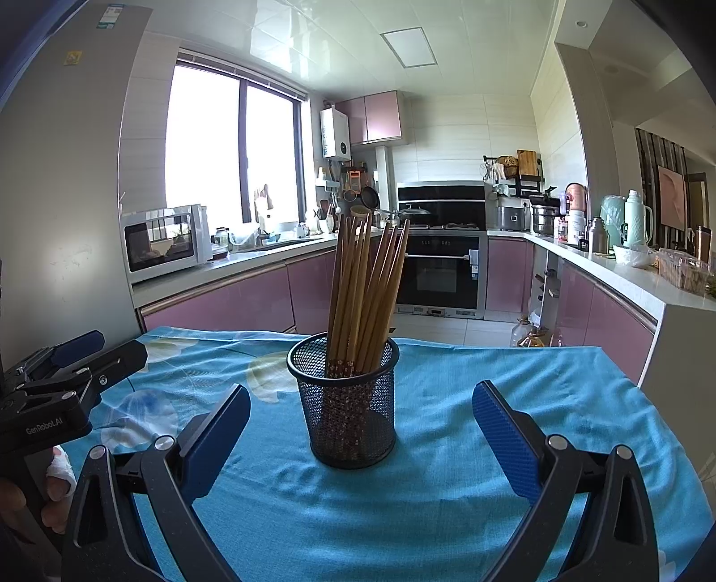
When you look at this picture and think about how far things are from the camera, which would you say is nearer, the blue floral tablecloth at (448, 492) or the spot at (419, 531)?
The spot at (419, 531)
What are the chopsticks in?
A black mesh cup.
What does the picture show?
Robot grippers are around a blue-covered table holding a black mesh cup of chopsticks, in a kitchen with pink cabinets.
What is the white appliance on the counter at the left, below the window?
A microwave.
